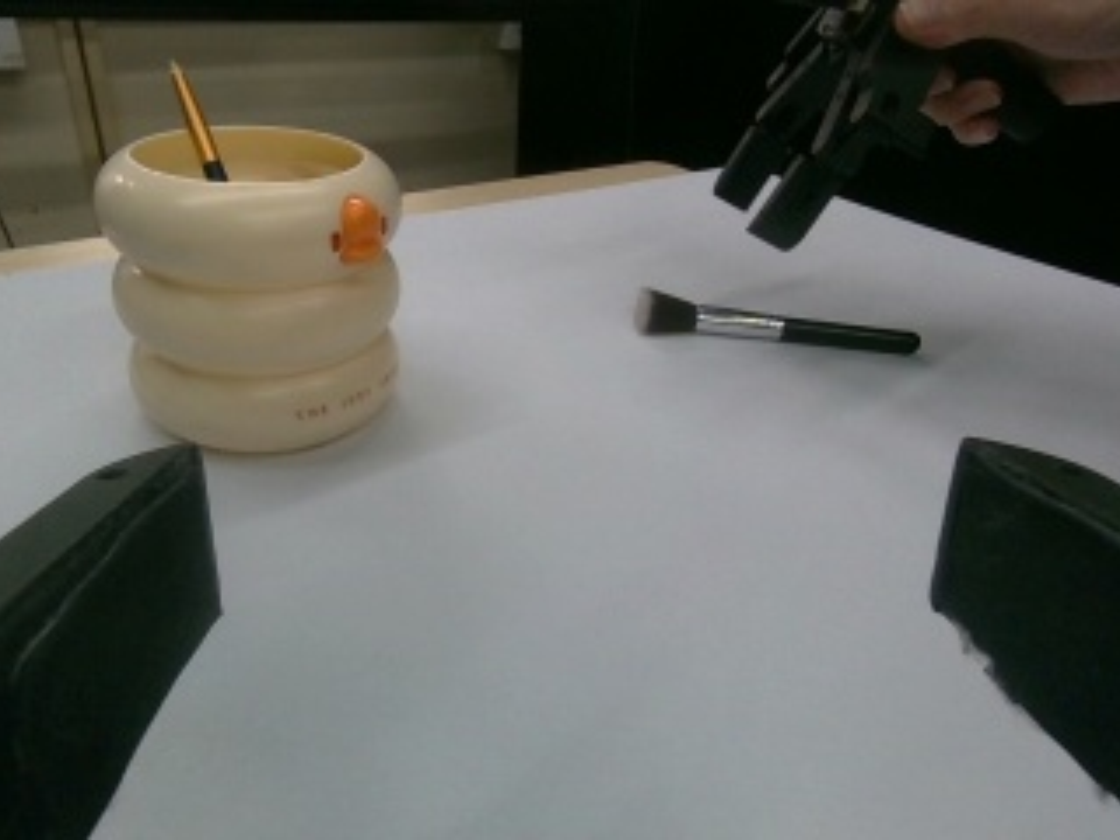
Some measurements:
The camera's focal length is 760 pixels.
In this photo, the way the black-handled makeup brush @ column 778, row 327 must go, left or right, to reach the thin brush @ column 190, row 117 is left.
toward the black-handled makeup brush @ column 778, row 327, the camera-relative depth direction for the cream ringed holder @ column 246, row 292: farther
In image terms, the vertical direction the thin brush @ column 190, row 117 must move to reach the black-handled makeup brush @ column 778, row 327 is down.
